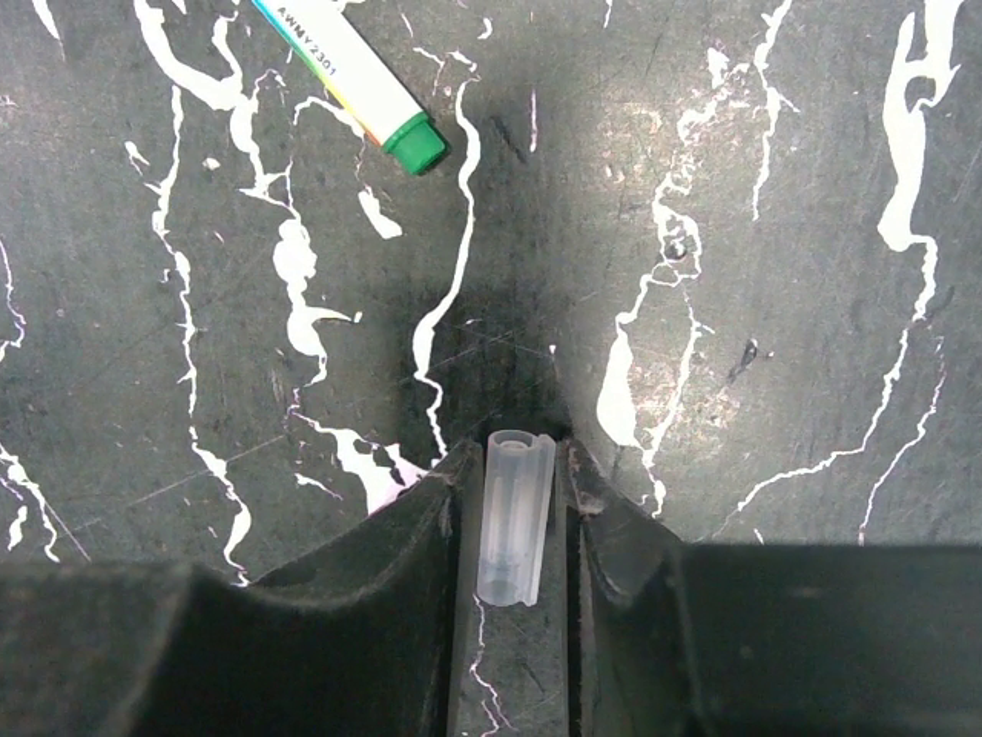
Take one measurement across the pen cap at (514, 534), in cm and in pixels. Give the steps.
Physical size ≈ 4.2 cm
Endpoints: (509, 603), (522, 432)
Size in pixels = √((522 − 509)² + (603 − 432)²) = 171 px
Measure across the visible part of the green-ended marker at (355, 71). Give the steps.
Physical size ≈ 1.0 cm
Endpoints: (332, 92), (375, 55)
Size in pixels = √((375 − 332)² + (92 − 55)²) = 57 px
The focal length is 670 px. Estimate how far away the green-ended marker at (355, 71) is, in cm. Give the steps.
Depth = focal length × physical size ÷ size in pixels = 670 × 1.0 ÷ 57 = 11.8 cm
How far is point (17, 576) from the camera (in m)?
0.034
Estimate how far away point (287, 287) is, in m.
0.138
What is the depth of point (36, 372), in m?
0.141
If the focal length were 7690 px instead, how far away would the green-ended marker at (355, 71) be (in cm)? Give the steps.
Depth = focal length × physical size ÷ size in pixels = 7690 × 1.0 ÷ 57 = 134.9 cm
